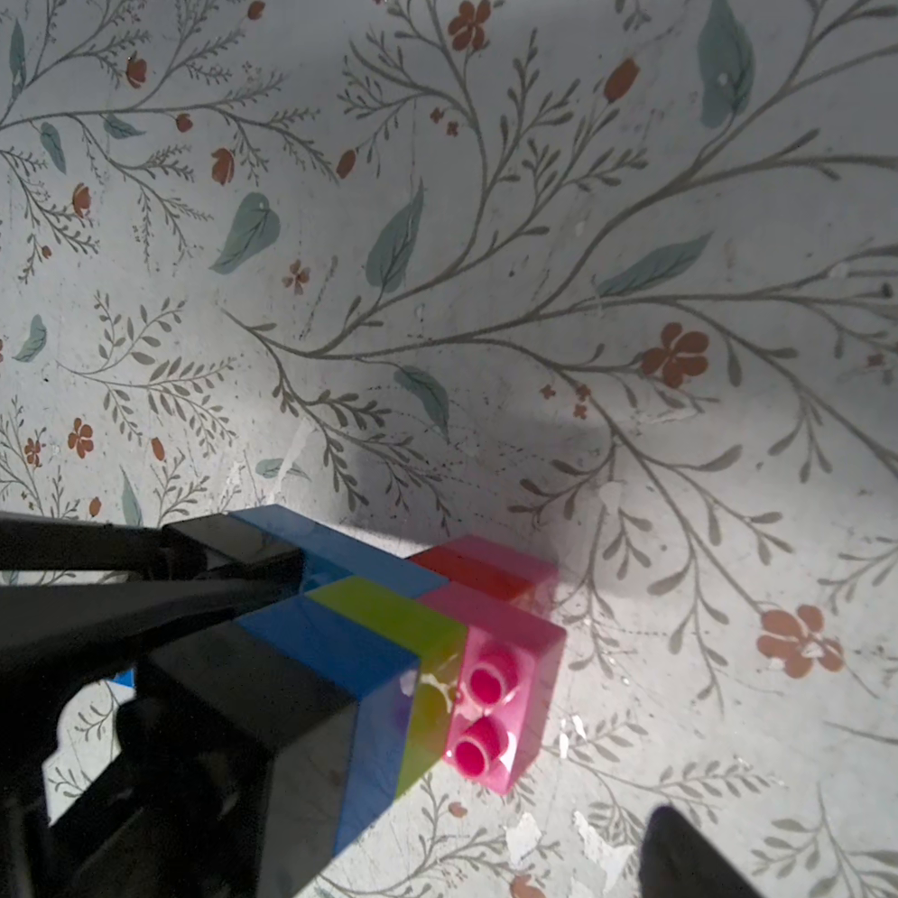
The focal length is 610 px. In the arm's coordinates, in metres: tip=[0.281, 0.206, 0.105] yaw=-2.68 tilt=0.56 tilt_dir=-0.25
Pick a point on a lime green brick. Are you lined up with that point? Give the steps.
Lime green brick: at (428, 629)
Going straight down, the gripper lands at: (494, 734)
Offset right in the picture ≈ -0.012 m
Offset up in the picture ≈ 0.021 m
Picture right, in the arm's axes = (cos(yaw), sin(yaw)) = (cos(-2.68), sin(-2.68)) = (-0.895, -0.445)
Picture up, in the arm's axes = (-sin(yaw), cos(yaw)) = (0.445, -0.895)
Move = offset right × picture right + offset up × picture up = -0.012 × (-0.895, -0.445) + 0.021 × (0.445, -0.895) = (0.020, -0.013) m
New position = tip + move = (0.281, 0.206) + (0.020, -0.013) = (0.301, 0.193) m
Distance to move = √(0.020² + (-0.013)²) = 0.024 m
Lined up (within 0.02 m)? 0.024 ≥ 0.02, so no
